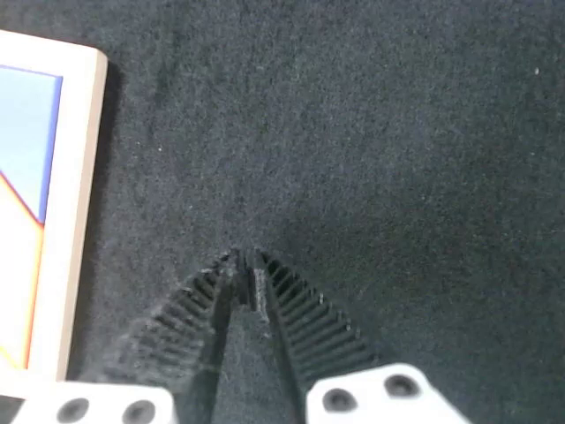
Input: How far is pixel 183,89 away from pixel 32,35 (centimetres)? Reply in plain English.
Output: Measured in 3D, the distance from pixel 183,89 to pixel 32,35 is 5 centimetres.
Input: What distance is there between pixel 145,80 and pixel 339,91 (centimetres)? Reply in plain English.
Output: Pixel 339,91 lies at a distance from pixel 145,80 of about 7 centimetres.
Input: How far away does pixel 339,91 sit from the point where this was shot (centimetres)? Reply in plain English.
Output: Relative to the camera, pixel 339,91 sits at a depth of 14 centimetres.
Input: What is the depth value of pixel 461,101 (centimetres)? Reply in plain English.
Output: The camera sees pixel 461,101 at a depth of 14 centimetres.
